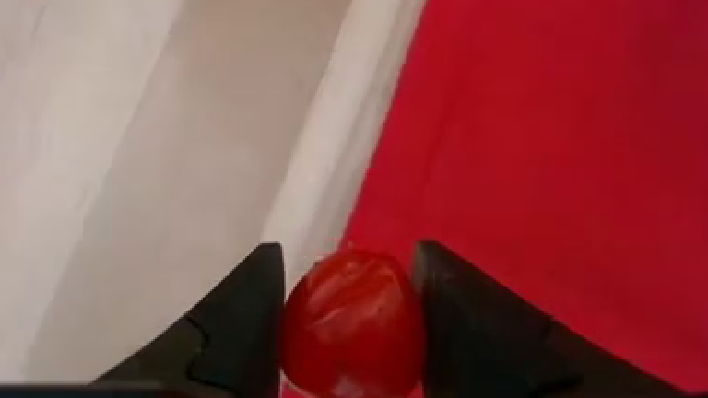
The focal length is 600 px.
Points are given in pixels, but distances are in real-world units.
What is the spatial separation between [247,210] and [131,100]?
0.046 metres

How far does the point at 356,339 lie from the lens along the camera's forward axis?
0.289 feet

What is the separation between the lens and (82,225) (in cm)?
15.6

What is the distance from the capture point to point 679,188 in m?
0.173

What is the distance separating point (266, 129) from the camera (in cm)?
16.5

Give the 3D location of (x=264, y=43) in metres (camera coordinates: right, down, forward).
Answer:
(-0.026, -0.045, 0.170)

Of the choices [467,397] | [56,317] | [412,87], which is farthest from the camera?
[412,87]

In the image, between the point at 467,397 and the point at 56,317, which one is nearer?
the point at 467,397

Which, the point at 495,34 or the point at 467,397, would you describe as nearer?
the point at 467,397

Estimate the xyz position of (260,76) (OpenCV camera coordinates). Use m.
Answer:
(-0.027, -0.035, 0.168)

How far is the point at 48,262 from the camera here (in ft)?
0.502

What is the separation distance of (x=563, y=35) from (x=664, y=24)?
0.031 meters

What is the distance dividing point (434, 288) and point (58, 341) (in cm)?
11.0

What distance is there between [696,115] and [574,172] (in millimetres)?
40

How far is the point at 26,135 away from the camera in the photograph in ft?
0.520

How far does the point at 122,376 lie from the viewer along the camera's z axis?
0.197 feet

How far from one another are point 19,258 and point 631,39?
7.22 inches

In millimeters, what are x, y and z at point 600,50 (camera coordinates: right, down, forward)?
(71, -43, 178)

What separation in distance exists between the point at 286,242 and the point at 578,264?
0.255 feet

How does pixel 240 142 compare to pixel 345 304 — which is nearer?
pixel 345 304

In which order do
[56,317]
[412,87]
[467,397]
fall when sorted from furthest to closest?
1. [412,87]
2. [56,317]
3. [467,397]

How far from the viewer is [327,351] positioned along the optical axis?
0.290 ft

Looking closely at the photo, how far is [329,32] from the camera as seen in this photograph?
17.2cm
